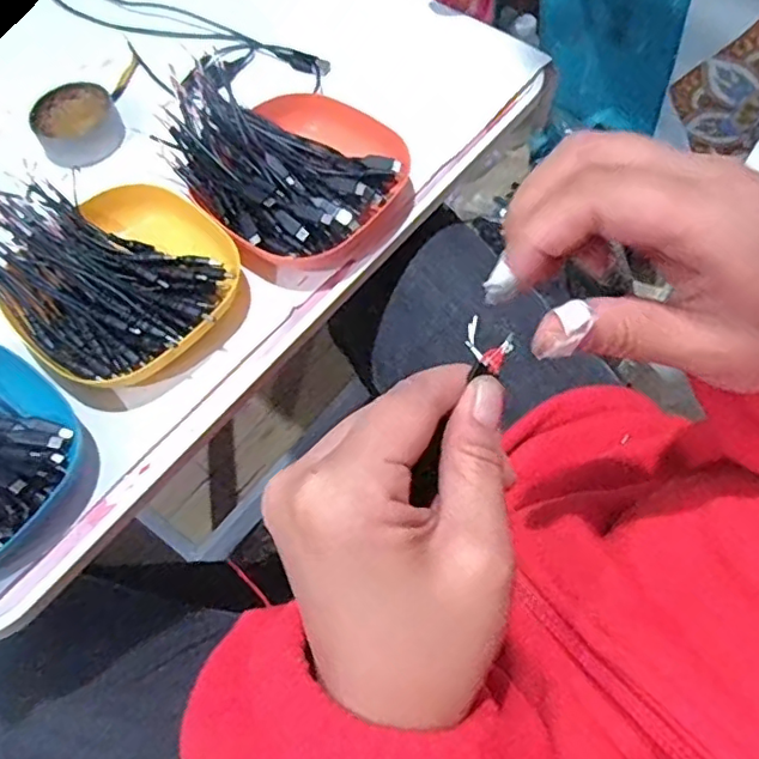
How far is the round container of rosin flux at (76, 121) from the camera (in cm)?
52.7
